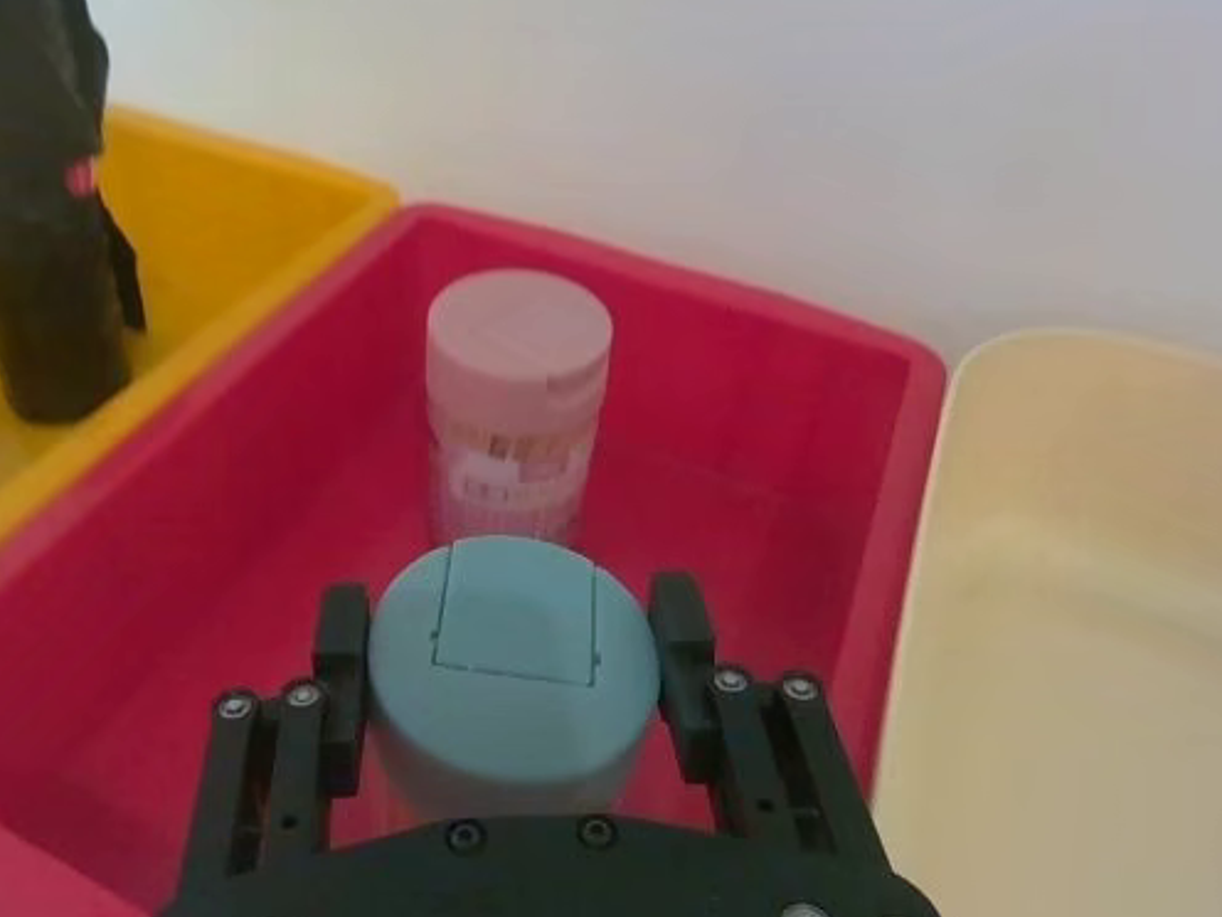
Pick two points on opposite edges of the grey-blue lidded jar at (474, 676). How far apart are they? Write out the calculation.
Physical span ≈ 4.7 cm
Edge pixels: (371, 680), (659, 669)
Span in pixels = √((659 − 371)² + (680 − 669)²) = 288 px
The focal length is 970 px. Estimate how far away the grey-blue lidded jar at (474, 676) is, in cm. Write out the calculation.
Depth = focal length × physical span / span in pixels = 970 × 4.7 / 288 = 15.8 cm
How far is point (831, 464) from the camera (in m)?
0.310
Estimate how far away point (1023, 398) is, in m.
0.295
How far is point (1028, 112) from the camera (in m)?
0.323
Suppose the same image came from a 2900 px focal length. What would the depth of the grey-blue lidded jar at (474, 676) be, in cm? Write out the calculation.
Depth = focal length × physical span / span in pixels = 2900 × 4.7 / 288 = 47.3 cm
